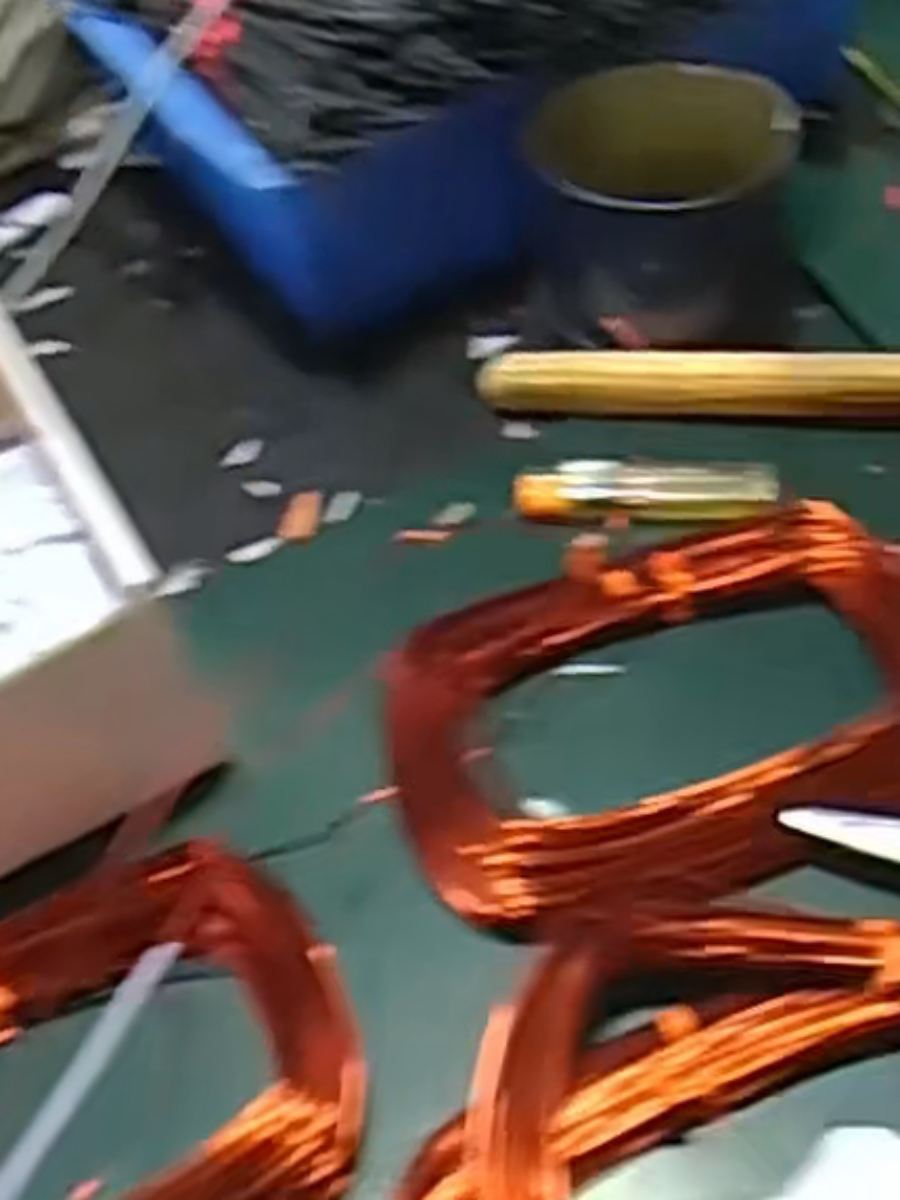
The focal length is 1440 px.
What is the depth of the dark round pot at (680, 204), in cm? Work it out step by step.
Edge pixels: (662, 61), (662, 347)
True size ≈ 10.8 cm
Size in pixels = 347 − 61 = 286 px
Depth = focal length × true size / size in pixels = 1440 × 10.8 / 286 = 54.4 cm
